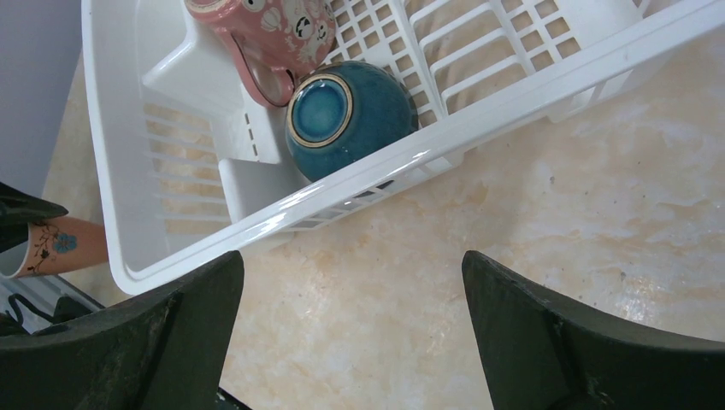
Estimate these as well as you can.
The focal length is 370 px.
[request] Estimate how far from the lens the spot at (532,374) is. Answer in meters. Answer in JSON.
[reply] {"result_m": 0.090}
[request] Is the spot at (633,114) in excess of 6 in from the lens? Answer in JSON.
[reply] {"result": true}
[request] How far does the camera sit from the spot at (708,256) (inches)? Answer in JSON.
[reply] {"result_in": 9.6}
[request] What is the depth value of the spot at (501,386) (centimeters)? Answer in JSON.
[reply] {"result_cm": 11.0}
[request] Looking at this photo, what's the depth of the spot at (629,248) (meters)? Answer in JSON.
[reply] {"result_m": 0.262}
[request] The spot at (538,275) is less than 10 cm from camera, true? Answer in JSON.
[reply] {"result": false}
